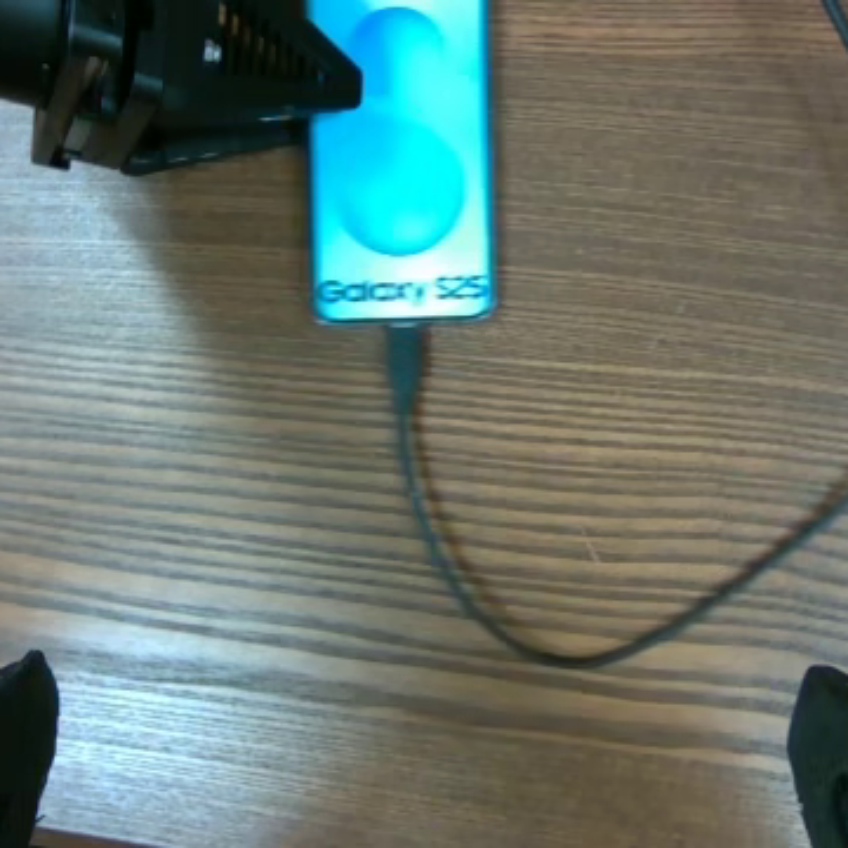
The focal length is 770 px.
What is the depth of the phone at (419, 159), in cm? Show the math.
Actual size ~ 6.9 cm
Endpoints: (312, 162), (493, 158)
Size in pixels = sqrt((493 - 312)**2 + (162 - 158)**2) = 181 px
Distance = focal length * actual size / size in pixels = 770 * 6.9 / 181 = 29.4 cm
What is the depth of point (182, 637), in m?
0.324
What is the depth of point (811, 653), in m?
0.285
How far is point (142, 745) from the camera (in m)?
0.329
